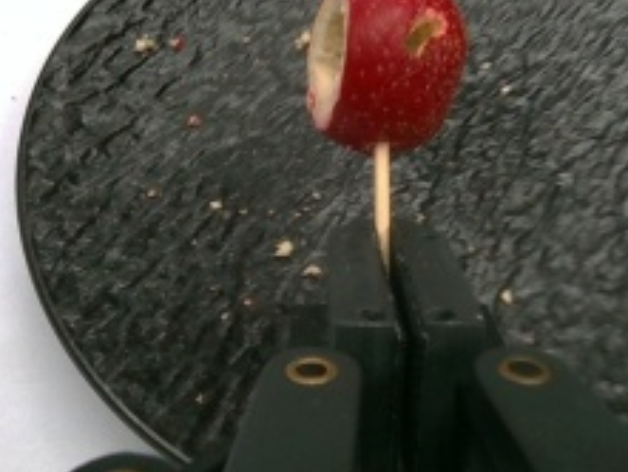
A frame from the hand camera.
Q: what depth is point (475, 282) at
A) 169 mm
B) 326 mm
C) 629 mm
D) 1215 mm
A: A
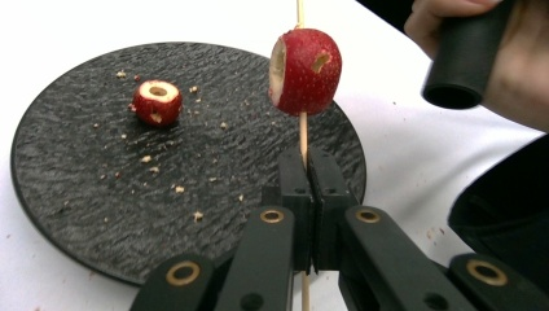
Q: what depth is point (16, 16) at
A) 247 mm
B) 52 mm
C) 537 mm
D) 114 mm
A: A
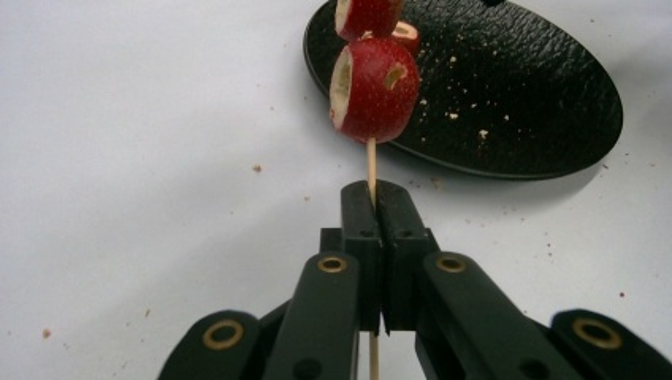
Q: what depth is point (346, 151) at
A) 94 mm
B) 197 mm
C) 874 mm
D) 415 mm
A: B
